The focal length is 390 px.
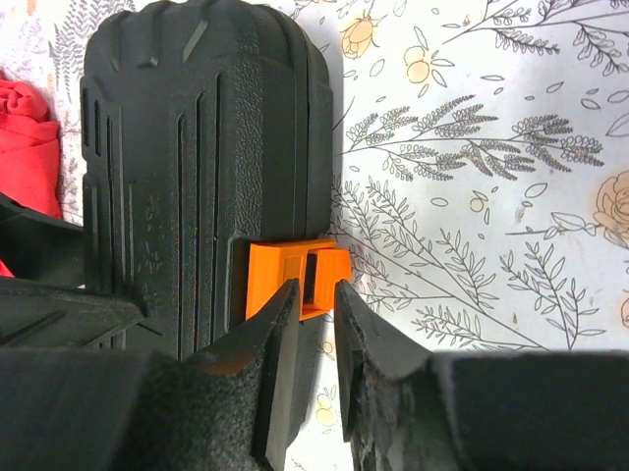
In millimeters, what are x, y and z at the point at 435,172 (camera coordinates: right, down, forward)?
(54, -31, 177)

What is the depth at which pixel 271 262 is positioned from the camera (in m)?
0.163

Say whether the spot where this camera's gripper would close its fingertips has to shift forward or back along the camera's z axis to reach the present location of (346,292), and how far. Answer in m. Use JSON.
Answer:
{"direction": "back", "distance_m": 0.026}

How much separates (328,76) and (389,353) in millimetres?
158

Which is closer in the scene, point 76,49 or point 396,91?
point 396,91

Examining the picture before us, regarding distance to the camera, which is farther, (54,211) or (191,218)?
(54,211)

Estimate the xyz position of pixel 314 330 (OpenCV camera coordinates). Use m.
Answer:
(-0.002, 0.050, 0.212)

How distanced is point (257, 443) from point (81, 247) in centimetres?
24.3

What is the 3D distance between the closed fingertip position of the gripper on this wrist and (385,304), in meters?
0.061

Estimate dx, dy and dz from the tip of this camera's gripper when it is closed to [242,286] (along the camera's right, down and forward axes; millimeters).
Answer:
(-33, 2, 20)

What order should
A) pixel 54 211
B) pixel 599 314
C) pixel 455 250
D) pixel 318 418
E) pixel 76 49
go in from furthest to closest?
pixel 54 211 → pixel 76 49 → pixel 318 418 → pixel 455 250 → pixel 599 314

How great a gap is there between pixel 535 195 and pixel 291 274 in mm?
107

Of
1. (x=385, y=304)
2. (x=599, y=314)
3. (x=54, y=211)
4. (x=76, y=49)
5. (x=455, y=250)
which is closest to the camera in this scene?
(x=599, y=314)

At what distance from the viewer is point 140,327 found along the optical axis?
0.207 meters

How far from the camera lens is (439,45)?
0.171 metres

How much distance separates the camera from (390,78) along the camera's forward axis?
0.184 meters

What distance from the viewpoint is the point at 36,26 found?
371 mm

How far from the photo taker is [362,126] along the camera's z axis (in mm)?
195

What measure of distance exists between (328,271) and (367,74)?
0.100 metres

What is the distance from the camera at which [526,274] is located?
16.1cm

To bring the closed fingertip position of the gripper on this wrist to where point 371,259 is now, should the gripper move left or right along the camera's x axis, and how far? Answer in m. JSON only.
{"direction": "right", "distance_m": 0.028}

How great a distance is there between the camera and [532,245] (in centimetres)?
15.9

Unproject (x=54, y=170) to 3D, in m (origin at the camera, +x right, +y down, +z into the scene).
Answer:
(-0.250, -0.066, 0.361)

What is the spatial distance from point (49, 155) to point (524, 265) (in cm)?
40.0

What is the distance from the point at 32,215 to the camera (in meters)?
0.241

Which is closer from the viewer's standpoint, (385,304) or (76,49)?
(385,304)

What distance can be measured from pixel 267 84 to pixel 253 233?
61 millimetres
